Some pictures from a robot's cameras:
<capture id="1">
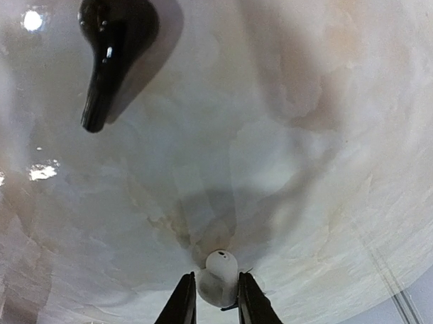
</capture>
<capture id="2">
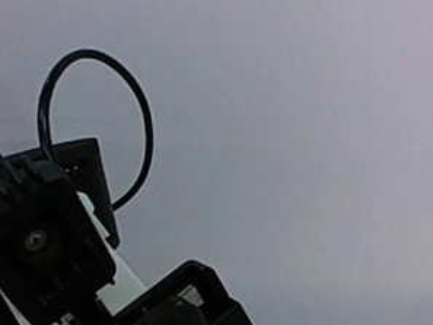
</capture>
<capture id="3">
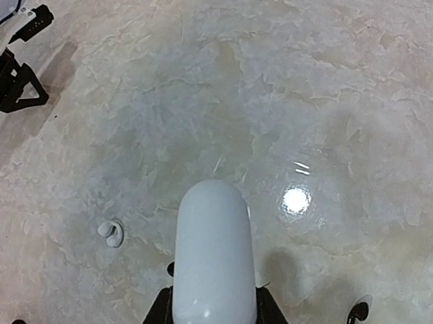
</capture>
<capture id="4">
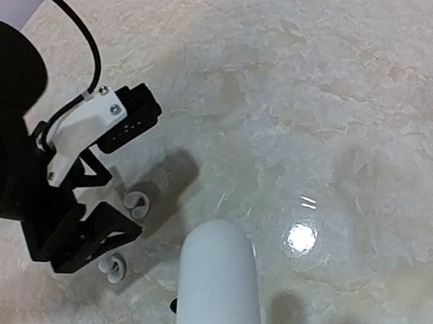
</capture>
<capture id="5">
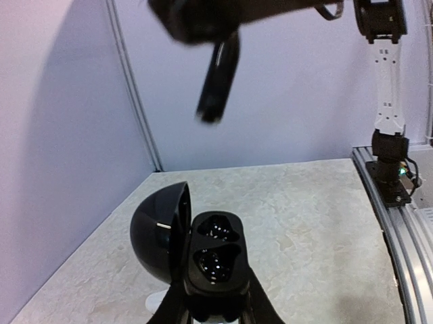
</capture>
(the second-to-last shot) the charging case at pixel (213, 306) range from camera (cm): 7.4
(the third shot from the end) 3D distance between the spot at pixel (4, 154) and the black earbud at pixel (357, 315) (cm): 49.9
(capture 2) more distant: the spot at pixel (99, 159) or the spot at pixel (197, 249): spot at pixel (197, 249)
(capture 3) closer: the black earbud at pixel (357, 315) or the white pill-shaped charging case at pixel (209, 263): white pill-shaped charging case
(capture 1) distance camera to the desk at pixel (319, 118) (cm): 6.7
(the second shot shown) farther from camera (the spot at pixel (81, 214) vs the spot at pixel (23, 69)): spot at pixel (23, 69)
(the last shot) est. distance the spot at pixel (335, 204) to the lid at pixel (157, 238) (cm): 49.2
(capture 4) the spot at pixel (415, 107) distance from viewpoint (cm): 26.1
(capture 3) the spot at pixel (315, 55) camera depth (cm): 28.4
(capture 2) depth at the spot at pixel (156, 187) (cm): 65.4
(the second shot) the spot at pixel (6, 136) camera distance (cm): 61.0
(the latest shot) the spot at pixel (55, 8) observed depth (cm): 46.5
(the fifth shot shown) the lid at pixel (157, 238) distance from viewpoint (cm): 6.2
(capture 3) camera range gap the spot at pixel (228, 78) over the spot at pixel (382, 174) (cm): 7.1
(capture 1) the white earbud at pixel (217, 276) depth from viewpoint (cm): 8.9
